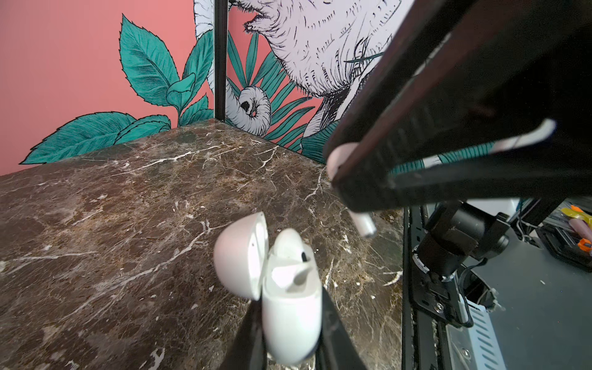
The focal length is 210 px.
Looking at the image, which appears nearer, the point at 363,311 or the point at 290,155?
the point at 363,311

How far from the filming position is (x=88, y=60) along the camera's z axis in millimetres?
471

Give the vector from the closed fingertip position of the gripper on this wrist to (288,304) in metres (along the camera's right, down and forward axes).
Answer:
(-0.001, -0.016, -0.034)

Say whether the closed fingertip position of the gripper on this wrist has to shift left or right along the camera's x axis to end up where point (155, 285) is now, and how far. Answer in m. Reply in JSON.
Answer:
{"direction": "left", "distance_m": 0.181}

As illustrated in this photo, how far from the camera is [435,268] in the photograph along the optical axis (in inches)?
14.07

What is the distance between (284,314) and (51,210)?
0.480m

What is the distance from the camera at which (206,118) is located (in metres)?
0.843

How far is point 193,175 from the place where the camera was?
0.486m

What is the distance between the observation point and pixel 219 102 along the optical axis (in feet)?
2.782

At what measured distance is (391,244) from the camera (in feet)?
1.391

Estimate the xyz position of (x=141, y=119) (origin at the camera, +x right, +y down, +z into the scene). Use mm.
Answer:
(-442, -165, 614)

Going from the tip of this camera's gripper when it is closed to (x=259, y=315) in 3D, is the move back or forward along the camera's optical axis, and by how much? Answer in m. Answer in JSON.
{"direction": "back", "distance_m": 0.029}

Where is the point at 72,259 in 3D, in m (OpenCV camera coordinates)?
(-0.300, 0.103, 0.285)

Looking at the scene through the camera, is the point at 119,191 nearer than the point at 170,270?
No

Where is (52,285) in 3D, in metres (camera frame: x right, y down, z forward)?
(-0.295, 0.123, 0.257)

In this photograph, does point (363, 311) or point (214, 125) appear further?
point (214, 125)

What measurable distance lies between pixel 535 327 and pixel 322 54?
70.9 centimetres

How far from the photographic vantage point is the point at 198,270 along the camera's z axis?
0.307 meters

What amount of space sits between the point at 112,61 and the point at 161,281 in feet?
1.748

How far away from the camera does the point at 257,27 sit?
0.693 m

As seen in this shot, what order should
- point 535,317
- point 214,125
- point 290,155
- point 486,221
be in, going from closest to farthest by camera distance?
point 486,221, point 535,317, point 290,155, point 214,125

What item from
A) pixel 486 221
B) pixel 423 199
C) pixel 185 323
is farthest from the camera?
pixel 486 221

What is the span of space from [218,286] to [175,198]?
0.206 meters

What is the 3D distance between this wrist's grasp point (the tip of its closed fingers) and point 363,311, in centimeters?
26.7

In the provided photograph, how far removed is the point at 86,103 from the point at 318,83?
609mm

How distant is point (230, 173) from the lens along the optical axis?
52.4 cm

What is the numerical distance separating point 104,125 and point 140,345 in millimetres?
664
